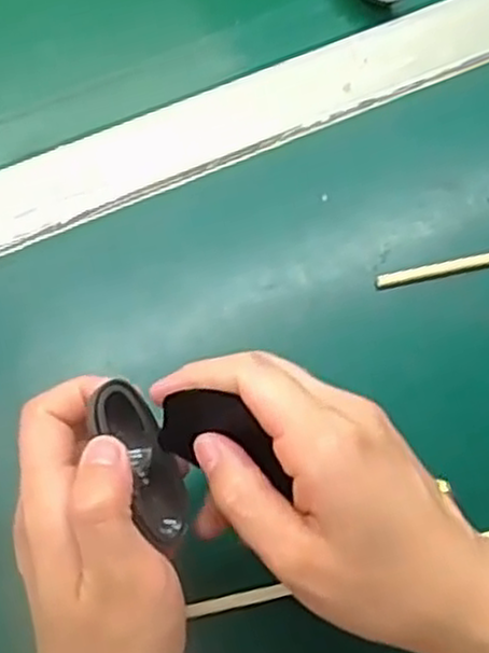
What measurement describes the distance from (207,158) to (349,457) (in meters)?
0.201

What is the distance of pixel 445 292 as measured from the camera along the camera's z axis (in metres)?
0.387

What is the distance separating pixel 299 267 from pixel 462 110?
0.120m

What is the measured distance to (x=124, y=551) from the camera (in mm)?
248

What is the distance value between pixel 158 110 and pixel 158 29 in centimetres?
5.2

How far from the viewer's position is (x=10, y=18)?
1.383ft

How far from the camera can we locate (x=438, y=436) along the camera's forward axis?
0.372 metres

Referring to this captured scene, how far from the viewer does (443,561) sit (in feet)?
0.860

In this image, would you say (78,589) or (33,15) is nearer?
(78,589)

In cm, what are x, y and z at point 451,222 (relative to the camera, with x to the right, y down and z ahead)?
(10.1, -5.1, 40.0)

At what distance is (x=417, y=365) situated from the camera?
380 millimetres

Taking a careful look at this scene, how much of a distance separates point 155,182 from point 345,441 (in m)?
0.197

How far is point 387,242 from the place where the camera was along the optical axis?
1.291 ft

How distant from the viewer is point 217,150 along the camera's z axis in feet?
1.319

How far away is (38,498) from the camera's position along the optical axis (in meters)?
0.261

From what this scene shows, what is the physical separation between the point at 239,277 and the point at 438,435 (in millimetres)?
118

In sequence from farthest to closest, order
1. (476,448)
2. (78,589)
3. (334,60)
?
(334,60)
(476,448)
(78,589)

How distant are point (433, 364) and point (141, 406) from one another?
15.8 centimetres

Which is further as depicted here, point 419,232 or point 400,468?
point 419,232

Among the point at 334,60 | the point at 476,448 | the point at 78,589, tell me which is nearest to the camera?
the point at 78,589

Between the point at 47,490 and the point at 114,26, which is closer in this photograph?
the point at 47,490

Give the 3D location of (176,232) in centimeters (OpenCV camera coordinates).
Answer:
(-3.4, -4.6, 38.6)

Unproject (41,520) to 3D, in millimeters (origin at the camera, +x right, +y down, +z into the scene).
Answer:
(-67, 64, 258)
